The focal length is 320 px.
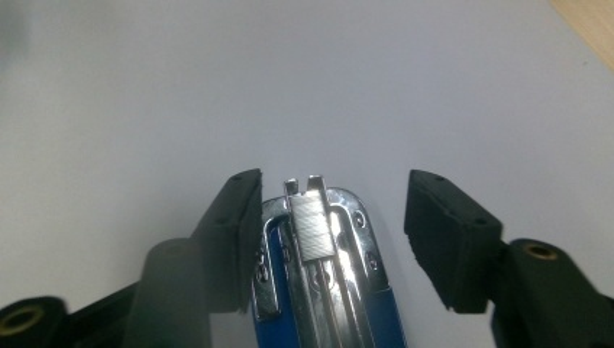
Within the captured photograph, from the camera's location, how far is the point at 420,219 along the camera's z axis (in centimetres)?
8.7

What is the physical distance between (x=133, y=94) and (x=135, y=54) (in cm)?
3.3

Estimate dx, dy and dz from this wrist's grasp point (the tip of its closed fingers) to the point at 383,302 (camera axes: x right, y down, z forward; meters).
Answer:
(0.021, 0.041, 0.009)

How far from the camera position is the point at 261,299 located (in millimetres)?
119

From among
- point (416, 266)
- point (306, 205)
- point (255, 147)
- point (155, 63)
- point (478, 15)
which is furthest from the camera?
point (478, 15)

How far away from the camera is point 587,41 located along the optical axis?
0.23m

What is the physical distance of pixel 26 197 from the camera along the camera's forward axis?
153 millimetres

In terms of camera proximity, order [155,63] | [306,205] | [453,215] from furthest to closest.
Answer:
[155,63]
[306,205]
[453,215]

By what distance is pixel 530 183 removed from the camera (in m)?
0.16

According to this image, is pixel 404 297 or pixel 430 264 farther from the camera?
pixel 404 297

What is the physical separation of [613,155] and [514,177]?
5.7 cm

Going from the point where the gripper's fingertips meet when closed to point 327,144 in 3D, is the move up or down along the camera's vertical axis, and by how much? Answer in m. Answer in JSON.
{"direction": "up", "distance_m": 0.024}

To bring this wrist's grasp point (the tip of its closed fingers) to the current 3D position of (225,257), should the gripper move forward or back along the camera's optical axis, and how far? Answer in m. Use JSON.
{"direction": "back", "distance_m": 0.040}

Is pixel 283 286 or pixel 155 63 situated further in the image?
pixel 155 63

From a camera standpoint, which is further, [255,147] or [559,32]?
[559,32]

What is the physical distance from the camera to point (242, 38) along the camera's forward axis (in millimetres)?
201

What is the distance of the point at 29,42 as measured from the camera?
0.653 feet

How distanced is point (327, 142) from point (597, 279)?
0.446ft

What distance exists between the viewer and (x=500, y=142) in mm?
168

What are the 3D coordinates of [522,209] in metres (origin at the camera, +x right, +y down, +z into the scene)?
(0.106, 0.017, 0.152)

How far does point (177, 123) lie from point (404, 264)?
0.14 metres

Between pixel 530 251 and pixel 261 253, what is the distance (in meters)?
0.09

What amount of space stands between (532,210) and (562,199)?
18 millimetres

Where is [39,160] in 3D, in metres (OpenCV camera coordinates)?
(-0.139, -0.007, 0.162)

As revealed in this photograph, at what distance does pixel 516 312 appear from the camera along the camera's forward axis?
0.199 feet

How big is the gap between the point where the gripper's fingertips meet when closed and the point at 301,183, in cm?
4.7

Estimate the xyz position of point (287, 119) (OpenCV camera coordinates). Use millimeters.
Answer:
(-10, -30, 174)
